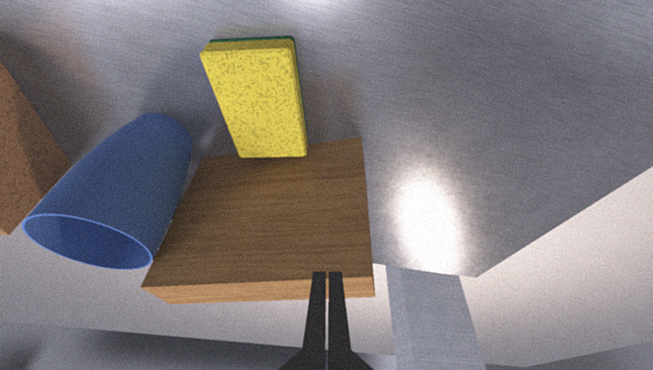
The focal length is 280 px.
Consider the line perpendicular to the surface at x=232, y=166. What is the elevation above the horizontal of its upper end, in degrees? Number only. 0
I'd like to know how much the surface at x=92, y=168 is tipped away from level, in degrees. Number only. 87
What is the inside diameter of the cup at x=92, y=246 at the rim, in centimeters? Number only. 8.1
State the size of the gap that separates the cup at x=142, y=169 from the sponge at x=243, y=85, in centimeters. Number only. 5.0
